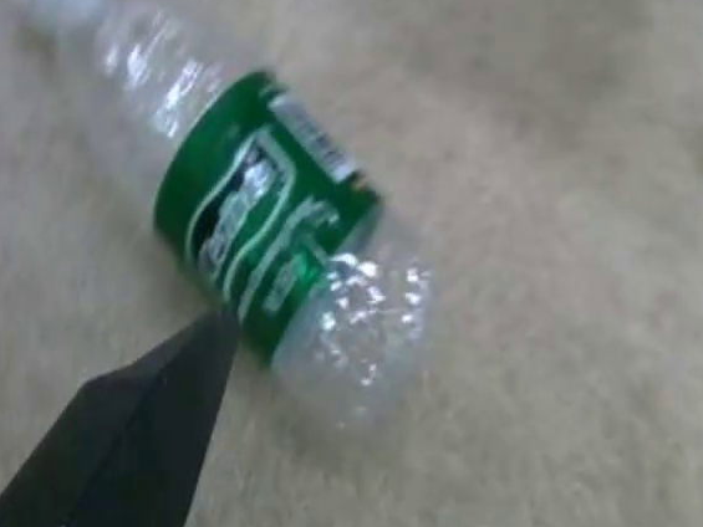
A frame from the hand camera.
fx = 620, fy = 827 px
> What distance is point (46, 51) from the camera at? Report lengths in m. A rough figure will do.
Looking through the camera, point (46, 51) is about 0.24 m away.
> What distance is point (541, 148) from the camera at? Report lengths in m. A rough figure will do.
Looking through the camera, point (541, 148) is about 0.33 m away.
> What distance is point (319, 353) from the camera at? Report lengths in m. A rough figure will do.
Looking through the camera, point (319, 353) is about 0.20 m away.
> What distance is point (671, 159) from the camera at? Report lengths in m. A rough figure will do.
Looking through the camera, point (671, 159) is about 0.37 m away.
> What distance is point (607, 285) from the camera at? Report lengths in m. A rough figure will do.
Looking through the camera, point (607, 285) is about 0.31 m away.
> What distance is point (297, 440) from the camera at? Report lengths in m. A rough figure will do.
Looking through the camera, point (297, 440) is about 0.23 m away.
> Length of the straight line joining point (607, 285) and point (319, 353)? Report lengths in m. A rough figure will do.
The vector from point (607, 285) to point (319, 353) has a length of 0.18 m.
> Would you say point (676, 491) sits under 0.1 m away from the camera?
no
